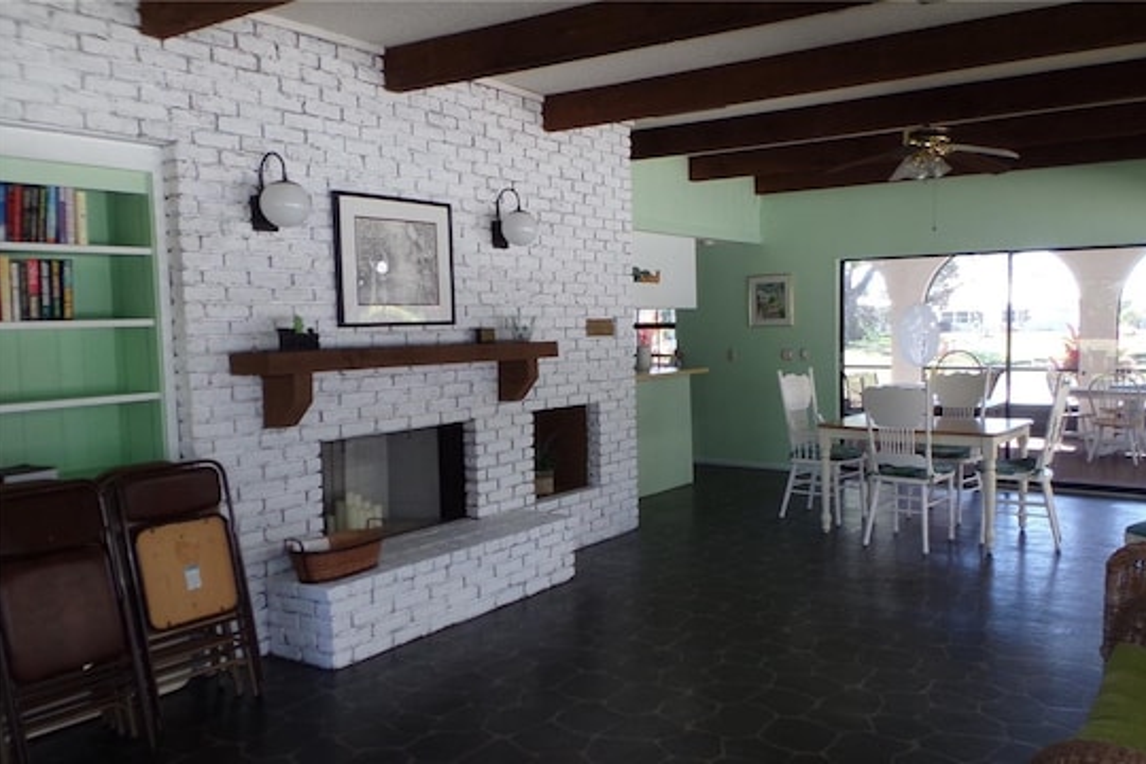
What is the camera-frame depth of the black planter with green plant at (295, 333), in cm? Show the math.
Edge pixels: (276, 333), (319, 333)
Actual size across the view ≈ 18.2 cm
Apparent size = 319 - 276 = 43 px
Focal length ≈ 940 px
Distance from the camera = focal length · actual size / apparent size = 940 · 18.2 / 43 = 397.9 cm
